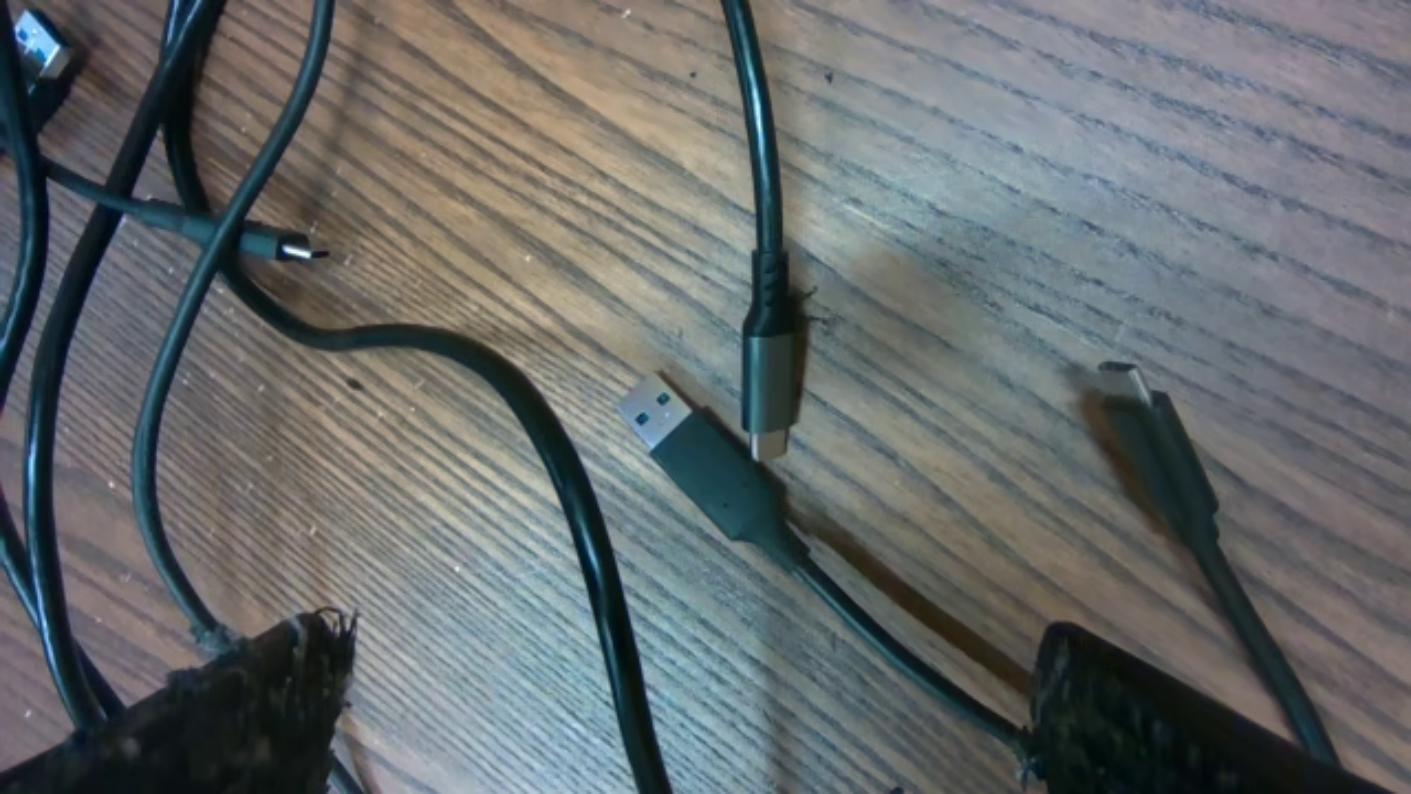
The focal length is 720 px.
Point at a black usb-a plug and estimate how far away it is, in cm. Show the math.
Pixel: (697, 453)
Opposite edges: (633, 389), (803, 559)
Span in the image = sqrt((803 - 633)**2 + (559 - 389)**2) = 240 px
Real span ~ 5.0 cm
Distance = focal length * real span / span in the image = 720 * 5.0 / 240 = 15.0 cm
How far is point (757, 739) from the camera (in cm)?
15.7
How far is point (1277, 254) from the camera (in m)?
0.125
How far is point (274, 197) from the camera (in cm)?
17.8
